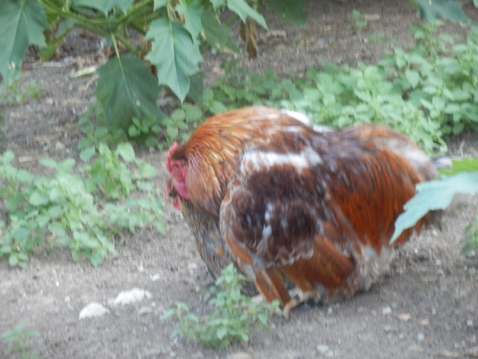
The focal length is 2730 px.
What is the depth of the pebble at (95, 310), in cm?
423.0
